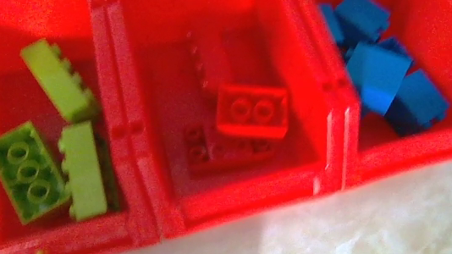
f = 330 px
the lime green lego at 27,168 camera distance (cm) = 22.2
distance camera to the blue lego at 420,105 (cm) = 25.3
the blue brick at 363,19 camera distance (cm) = 27.5
